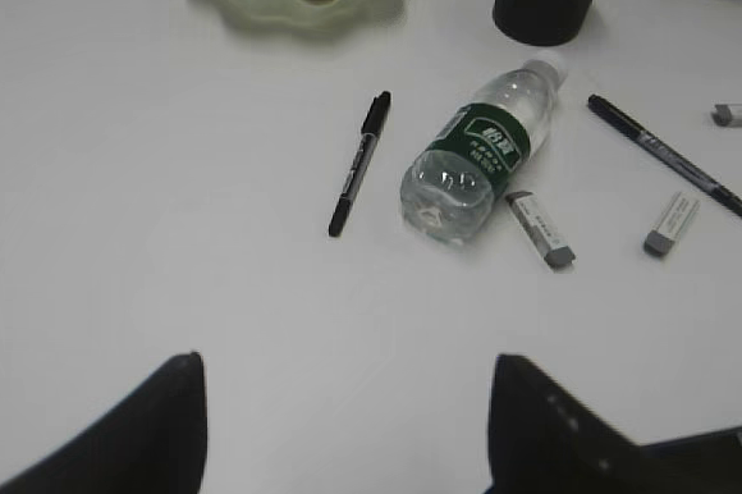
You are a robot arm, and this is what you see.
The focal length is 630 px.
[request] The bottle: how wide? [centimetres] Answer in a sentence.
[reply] The real-world width of the bottle is close to 5.3 cm.
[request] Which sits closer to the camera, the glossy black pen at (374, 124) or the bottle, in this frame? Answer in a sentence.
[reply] Out of the glossy black pen at (374, 124) and the bottle, closest to the camera is the bottle.
